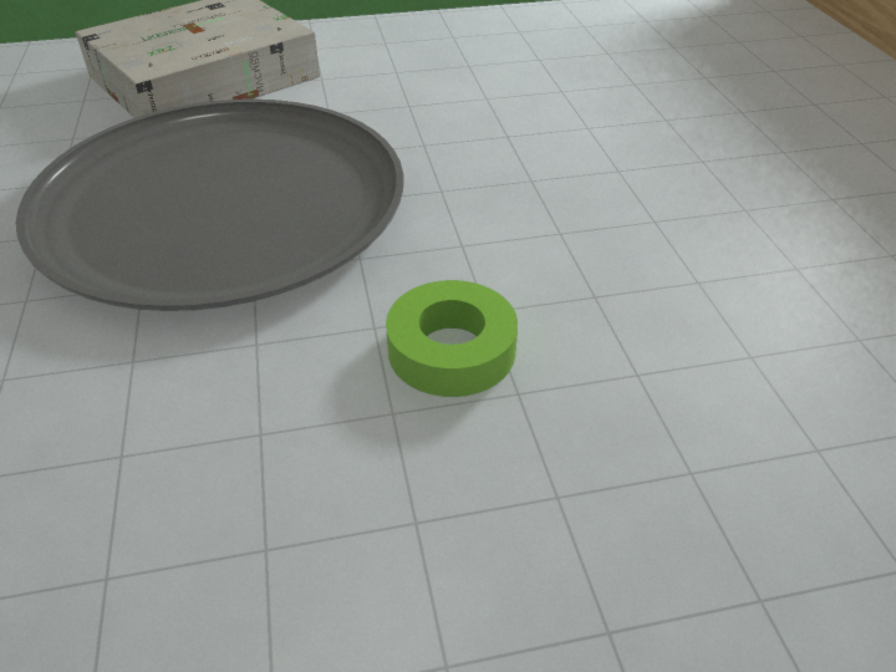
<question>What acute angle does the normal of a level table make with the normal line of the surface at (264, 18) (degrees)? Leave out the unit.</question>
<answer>0</answer>
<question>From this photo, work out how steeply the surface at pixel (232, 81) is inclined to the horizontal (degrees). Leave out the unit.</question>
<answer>90</answer>
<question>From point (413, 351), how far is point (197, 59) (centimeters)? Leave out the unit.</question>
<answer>32.4</answer>
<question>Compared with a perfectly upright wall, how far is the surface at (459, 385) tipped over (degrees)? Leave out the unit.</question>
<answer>0</answer>
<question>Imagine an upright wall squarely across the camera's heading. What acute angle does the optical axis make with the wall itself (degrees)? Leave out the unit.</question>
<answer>47</answer>
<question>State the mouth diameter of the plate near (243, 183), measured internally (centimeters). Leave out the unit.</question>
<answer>21.6</answer>
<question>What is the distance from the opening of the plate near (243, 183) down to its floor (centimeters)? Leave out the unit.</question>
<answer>1.2</answer>
